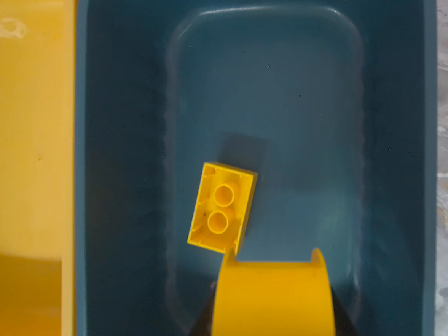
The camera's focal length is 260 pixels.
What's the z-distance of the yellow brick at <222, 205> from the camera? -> 16.2 cm
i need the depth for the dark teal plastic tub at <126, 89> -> 15.7 cm
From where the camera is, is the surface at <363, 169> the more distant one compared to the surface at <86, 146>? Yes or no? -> Yes
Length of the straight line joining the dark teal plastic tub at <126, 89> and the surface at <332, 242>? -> 15.6 cm
